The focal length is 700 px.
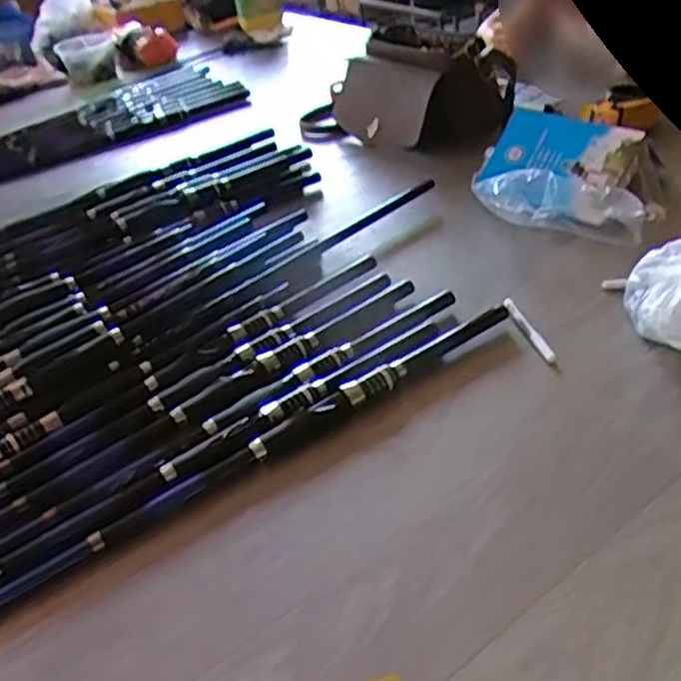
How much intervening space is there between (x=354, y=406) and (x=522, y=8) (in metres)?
1.214

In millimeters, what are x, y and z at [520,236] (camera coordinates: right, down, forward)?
(249, -144, 970)

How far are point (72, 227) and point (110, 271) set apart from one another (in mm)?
164

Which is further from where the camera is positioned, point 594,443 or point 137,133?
point 137,133

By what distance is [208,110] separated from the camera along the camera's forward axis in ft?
4.949

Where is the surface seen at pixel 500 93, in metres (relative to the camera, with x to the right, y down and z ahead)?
(0.287, -0.442, 1.258)

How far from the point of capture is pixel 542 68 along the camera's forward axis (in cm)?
164.6

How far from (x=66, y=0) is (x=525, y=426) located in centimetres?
219.5

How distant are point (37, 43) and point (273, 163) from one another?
4.532 ft

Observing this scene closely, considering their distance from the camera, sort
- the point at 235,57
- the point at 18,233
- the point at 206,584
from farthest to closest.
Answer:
the point at 235,57 > the point at 18,233 > the point at 206,584

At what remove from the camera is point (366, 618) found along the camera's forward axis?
553 millimetres

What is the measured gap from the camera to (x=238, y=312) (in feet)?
2.858

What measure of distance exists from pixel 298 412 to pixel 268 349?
113mm

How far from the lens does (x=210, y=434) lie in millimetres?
709

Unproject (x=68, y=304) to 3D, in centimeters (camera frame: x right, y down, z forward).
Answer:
(-34.3, -4.6, 88.7)

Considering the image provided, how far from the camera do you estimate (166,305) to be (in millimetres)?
849

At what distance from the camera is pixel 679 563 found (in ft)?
1.856

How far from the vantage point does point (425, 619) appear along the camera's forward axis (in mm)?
548

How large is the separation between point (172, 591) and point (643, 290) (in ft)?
1.927

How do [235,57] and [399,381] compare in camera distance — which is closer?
[399,381]

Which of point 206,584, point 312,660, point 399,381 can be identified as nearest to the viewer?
point 312,660

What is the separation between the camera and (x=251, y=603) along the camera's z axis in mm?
573

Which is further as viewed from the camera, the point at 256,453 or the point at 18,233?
the point at 18,233
